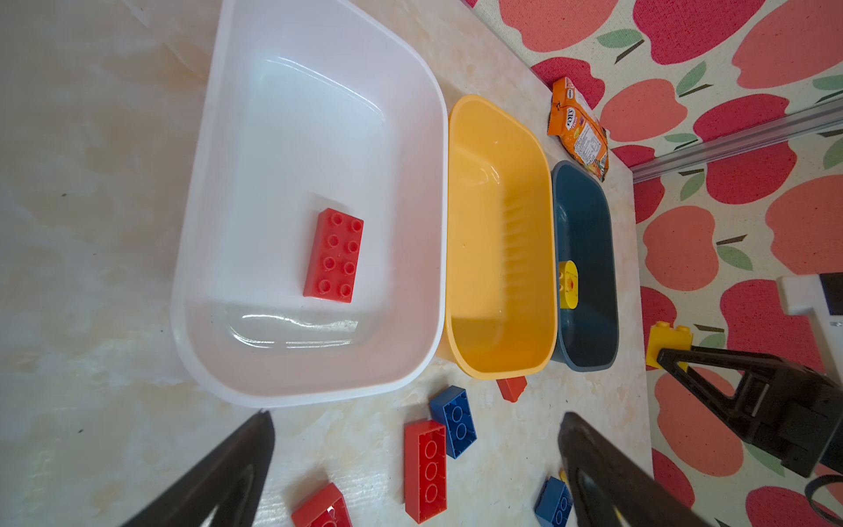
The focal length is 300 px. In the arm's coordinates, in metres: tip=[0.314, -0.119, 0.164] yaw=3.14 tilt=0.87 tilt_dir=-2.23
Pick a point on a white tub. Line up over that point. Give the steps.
White tub: pixel (323, 130)
Where the gripper would land: (310, 377)
Gap right in the image ≈ 0.014 m
Gap up in the image ≈ 0.179 m
Image right, in the arm's axes = (cos(yaw), sin(yaw)) = (cos(3.14), sin(3.14)) = (-1.000, 0.002)
Image up, in the arm's axes = (-sin(yaw), cos(yaw)) = (-0.002, -1.000)
Move = gap right × image right + gap up × image up = 0.014 × (-1.000, 0.002) + 0.179 × (-0.002, -1.000) = (-0.014, -0.179) m
Goal = tip + move = (0.314, -0.119) + (-0.014, -0.179) = (0.300, -0.298) m
Distance to move = √((-0.014)² + (-0.179)²) = 0.180 m
Lined up before the move (within 0.02 m)? 0.180 ≥ 0.02, so no
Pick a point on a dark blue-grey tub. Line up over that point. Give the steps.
Dark blue-grey tub: pixel (586, 339)
Where the gripper would land: (310, 377)
Gap right in the image ≈ 0.410 m
Gap up in the image ≈ 0.002 m
Image right, in the arm's axes = (cos(yaw), sin(yaw)) = (cos(3.14), sin(3.14)) = (-1.000, 0.002)
Image up, in the arm's axes = (-sin(yaw), cos(yaw)) = (-0.002, -1.000)
Move = gap right × image right + gap up × image up = 0.410 × (-1.000, 0.002) + 0.002 × (-0.002, -1.000) = (-0.410, -0.001) m
Goal = tip + move = (0.314, -0.119) + (-0.410, -0.001) = (-0.096, -0.120) m
Distance to move = √((-0.410)² + (-0.001)²) = 0.410 m
Lined up before the move (within 0.02 m)? 0.410 ≥ 0.02, so no
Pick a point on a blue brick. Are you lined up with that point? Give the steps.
Blue brick: pixel (449, 407)
Where the gripper would land: (310, 377)
Gap right in the image ≈ 0.144 m
Gap up in the image ≈ -0.046 m
Image right, in the arm's axes = (cos(yaw), sin(yaw)) = (cos(3.14), sin(3.14)) = (-1.000, 0.002)
Image up, in the arm's axes = (-sin(yaw), cos(yaw)) = (-0.002, -1.000)
Move = gap right × image right + gap up × image up = 0.144 × (-1.000, 0.002) + (-0.046) × (-0.002, -1.000) = (-0.144, 0.046) m
Goal = tip + move = (0.314, -0.119) + (-0.144, 0.046) = (0.170, -0.073) m
Distance to move = √((-0.144)² + 0.046²) = 0.151 m
Lined up (within 0.02 m)? 0.151 ≥ 0.02, so no
